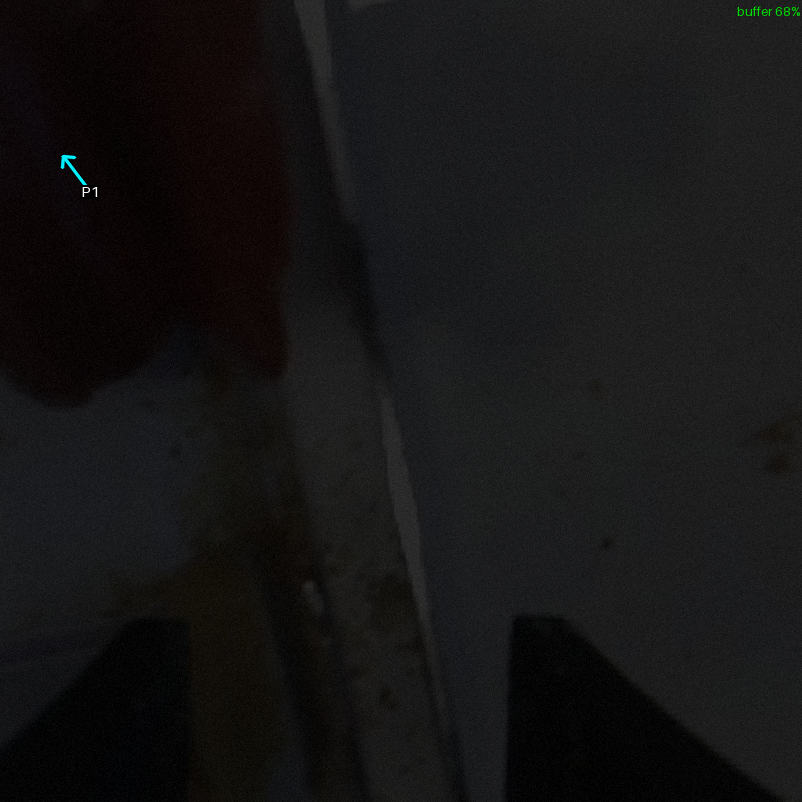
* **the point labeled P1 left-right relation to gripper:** Left.
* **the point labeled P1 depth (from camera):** 17.4 cm.
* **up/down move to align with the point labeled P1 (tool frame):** 4.7 cm up.
